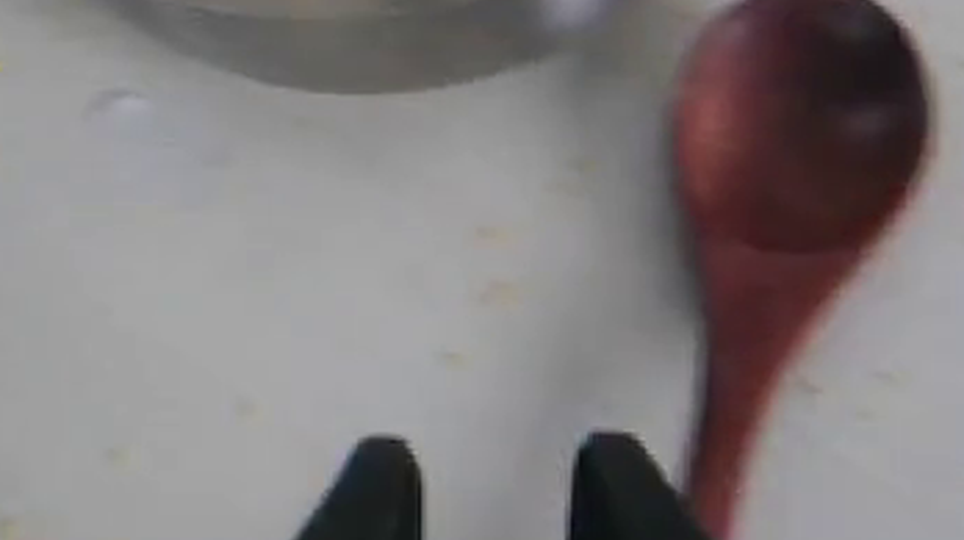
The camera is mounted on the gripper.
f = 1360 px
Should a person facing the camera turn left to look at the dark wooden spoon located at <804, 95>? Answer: yes
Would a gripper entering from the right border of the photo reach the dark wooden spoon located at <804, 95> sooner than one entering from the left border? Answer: yes
